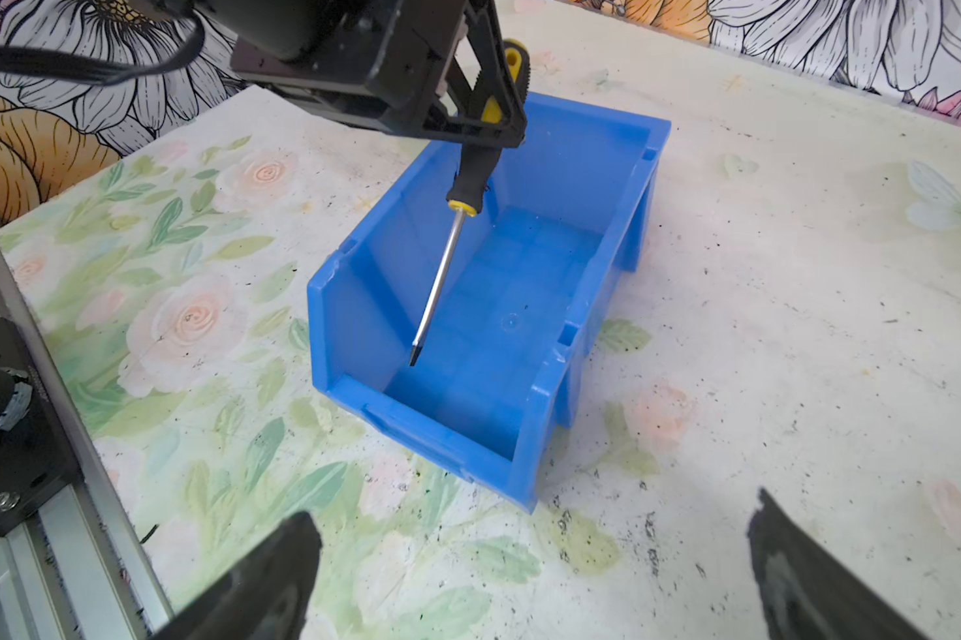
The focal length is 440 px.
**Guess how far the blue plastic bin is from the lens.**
370 millimeters.

